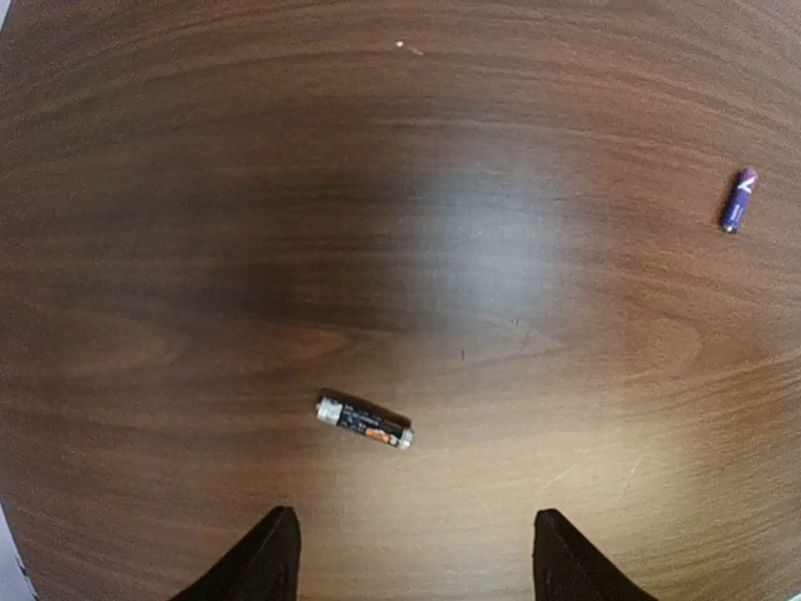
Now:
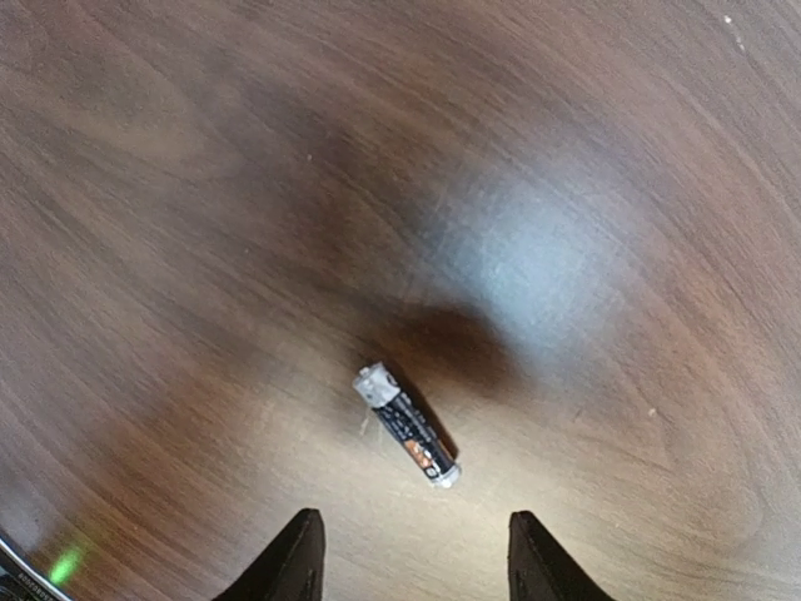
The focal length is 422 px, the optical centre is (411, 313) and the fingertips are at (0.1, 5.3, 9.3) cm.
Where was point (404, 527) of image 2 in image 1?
[415, 490]
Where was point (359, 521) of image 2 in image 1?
[389, 502]
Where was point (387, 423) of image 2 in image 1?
[349, 428]
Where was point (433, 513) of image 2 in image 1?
[423, 470]
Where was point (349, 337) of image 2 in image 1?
[301, 393]
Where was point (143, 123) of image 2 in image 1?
[122, 348]
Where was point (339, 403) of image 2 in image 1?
[322, 434]
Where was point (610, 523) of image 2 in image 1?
[553, 409]
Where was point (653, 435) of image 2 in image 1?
[530, 333]
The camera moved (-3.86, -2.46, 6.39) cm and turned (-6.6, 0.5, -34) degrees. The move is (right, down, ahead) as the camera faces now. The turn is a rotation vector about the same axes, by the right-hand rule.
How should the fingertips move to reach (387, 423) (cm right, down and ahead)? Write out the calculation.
Match in image 1: (349, 428)
Lens distortion: small
Corrected for the turn = (349, 428) rotated by (6.6, -0.5, 34) degrees = (308, 326)
Parallax in y = 326 - 423 = -97 px
Pixels from centre = 326 - 313 = 13 px
Depth = (focal length * move down - pixels from centre * move ahead) / parallax = (422 * (-2.46) - 13 * 6.39) / (-97) = (-1038.12 - 83.07) / (-97) = -1121.19 / (-97) = 11.6 cm
Right of the camera = (x - centre x) * depth / focal length = (387 - 411) * 11.6 / 422 = -0.7 cm
Down from the camera = (y - centre y) * depth / focal length = (423 - 313) * 11.6 / 422 = 3.0 cm
Offset = (right, down, depth) - fingertips = (-0.7, 3.0, 11.6) - (0.1, 5.3, 9.3) = (-0.8, -2.3, 2.3) cm
Between the fingers? no
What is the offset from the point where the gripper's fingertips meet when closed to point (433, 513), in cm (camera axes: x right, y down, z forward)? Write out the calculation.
Match in image 1: (423, 470)
Lens distortion: large, but it mostly cancels out here
Corrected for the turn = (423, 470) rotated by (6.6, -0.5, 34) degrees = (346, 399)
Parallax in y = 399 - 513 = -114 px
Pixels from centre = 399 - 313 = 86 px
Depth = (focal length * move down - pixels from centre * move ahead) / parallax = (422 * (-2.46) - 86 * 6.39) / (-114) = (-1038.12 - 549.54) / (-114) = -1587.66 / (-114) = 13.9 cm
Right of the camera ~ 0.8 cm
Down from the camera ~ 7.1 cm
Offset = (right, down, depth) - fingertips = (0.8, 7.1, 13.9) - (0.1, 5.3, 9.3) = (0.7, 1.8, 4.6) cm
Between the fingers? no
